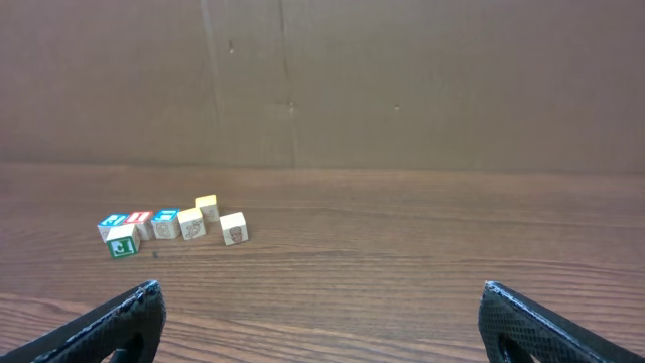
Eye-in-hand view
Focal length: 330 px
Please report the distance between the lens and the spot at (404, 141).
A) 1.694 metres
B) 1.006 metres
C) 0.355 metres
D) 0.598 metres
D)
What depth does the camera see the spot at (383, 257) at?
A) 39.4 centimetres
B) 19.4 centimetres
A)
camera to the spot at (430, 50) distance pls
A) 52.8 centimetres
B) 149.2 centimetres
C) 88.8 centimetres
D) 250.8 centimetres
A)
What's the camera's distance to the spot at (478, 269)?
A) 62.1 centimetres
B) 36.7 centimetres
B)
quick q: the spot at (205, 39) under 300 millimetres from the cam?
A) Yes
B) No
B)
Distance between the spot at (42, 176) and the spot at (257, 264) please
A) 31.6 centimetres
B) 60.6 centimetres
B)
